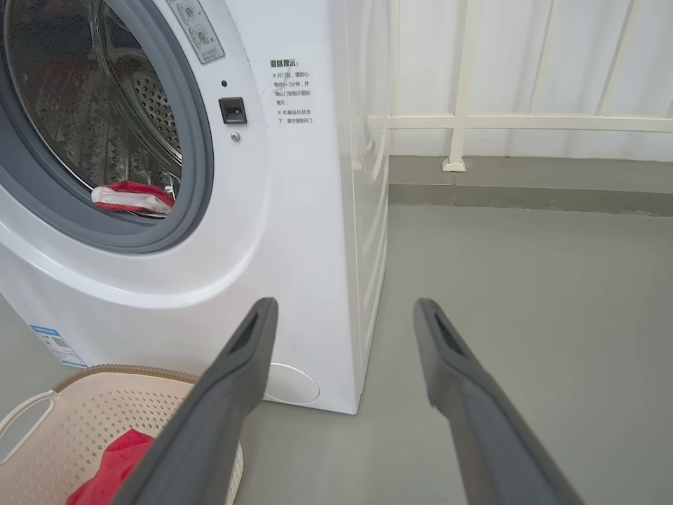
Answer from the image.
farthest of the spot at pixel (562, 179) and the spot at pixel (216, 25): spot at pixel (562, 179)
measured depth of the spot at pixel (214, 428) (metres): 0.06
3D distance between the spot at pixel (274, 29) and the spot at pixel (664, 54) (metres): 1.28
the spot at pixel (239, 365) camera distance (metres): 0.08
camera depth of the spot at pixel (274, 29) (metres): 0.26
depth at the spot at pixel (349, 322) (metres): 0.42
